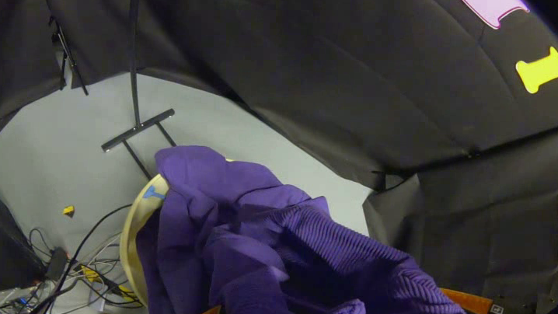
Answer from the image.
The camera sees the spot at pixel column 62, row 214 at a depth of 48.0 cm.
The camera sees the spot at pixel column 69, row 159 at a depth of 54.4 cm.
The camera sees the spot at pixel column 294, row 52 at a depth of 62.3 cm.
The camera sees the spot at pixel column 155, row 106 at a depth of 71.1 cm.
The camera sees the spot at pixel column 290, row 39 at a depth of 59.0 cm.
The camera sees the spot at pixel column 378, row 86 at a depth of 63.1 cm.
